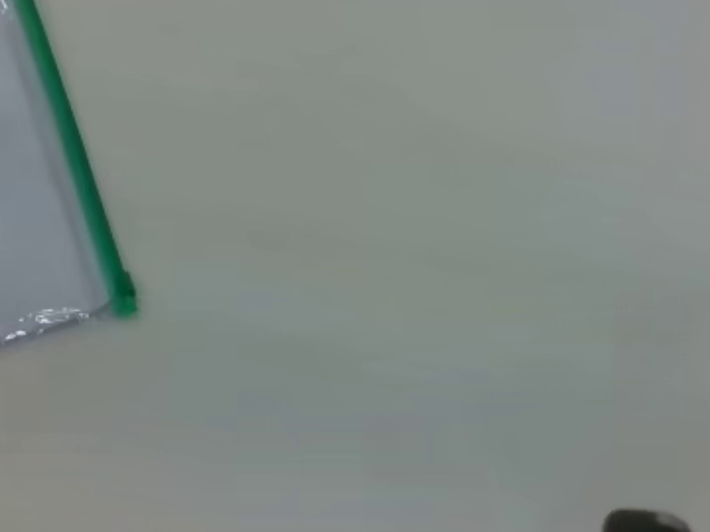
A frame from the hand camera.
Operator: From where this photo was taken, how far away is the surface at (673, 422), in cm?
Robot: 50.9 cm
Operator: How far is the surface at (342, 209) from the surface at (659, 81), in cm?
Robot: 17.3 cm
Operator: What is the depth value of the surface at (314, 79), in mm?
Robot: 588 mm
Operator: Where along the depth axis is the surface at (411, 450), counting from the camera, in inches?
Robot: 19.7 in
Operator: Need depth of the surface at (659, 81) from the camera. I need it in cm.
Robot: 59.2 cm
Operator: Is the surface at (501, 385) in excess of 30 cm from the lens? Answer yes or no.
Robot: yes
